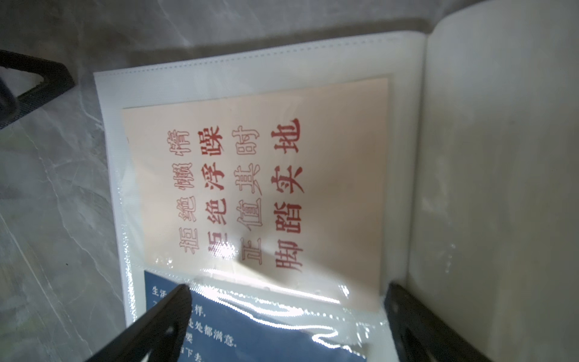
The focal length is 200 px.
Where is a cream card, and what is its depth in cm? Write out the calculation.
Pixel: (260, 172)
Opposite edges: (254, 95), (278, 290)
Size in pixels = √((278 − 254)² + (290 − 95)²) = 196 px
Real size ≈ 8.7 cm
Depth = focal length × real size / size in pixels = 200 × 8.7 / 196 = 8.9 cm
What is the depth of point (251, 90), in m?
0.087
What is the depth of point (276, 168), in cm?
9.0
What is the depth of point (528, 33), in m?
0.063
